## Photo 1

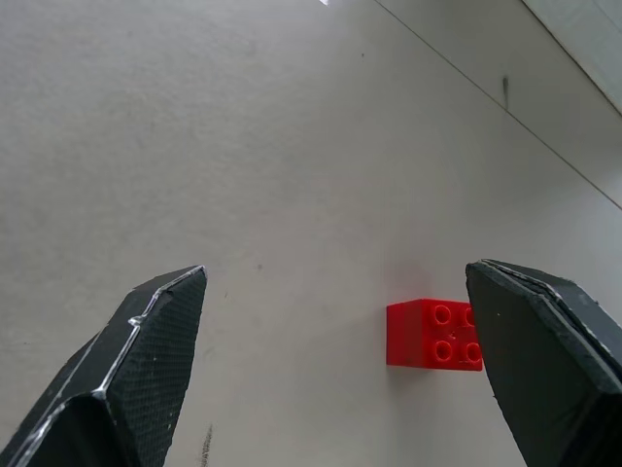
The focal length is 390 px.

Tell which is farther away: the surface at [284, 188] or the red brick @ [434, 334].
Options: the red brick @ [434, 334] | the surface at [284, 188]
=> the surface at [284, 188]
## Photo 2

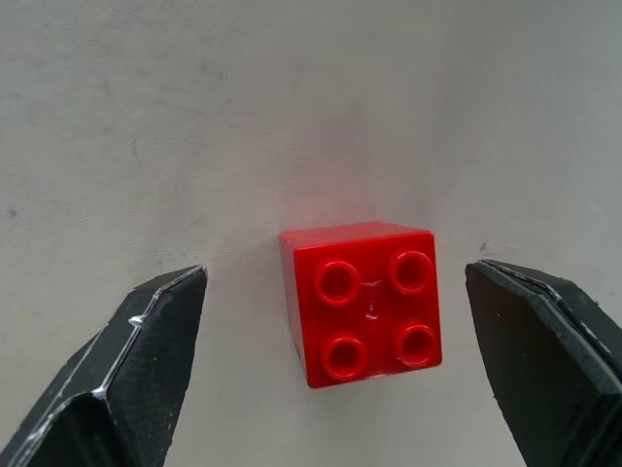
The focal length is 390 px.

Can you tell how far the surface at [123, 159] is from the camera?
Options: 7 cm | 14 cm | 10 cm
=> 10 cm
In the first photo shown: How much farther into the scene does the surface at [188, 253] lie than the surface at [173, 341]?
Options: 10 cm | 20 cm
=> 10 cm
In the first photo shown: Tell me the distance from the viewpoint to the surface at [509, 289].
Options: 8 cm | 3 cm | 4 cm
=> 8 cm
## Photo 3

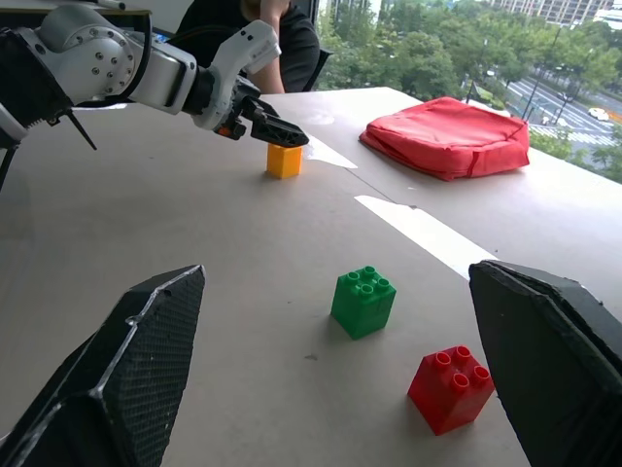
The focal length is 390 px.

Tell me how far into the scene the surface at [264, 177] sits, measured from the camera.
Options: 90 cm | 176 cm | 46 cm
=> 46 cm
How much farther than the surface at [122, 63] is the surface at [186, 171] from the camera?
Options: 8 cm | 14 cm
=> 14 cm
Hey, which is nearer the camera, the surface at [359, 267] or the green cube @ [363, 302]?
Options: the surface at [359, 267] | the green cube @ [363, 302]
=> the green cube @ [363, 302]
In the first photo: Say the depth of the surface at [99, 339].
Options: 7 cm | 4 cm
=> 7 cm
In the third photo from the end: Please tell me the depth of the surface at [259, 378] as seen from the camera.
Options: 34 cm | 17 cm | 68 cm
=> 17 cm
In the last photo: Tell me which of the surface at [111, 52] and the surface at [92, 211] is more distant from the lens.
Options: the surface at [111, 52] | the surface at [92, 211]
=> the surface at [92, 211]
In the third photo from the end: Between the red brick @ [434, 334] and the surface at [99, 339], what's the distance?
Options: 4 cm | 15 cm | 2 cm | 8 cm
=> 15 cm
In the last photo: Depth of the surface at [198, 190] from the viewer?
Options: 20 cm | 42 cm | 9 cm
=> 42 cm
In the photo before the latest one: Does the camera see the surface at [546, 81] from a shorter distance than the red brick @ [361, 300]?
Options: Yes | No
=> No
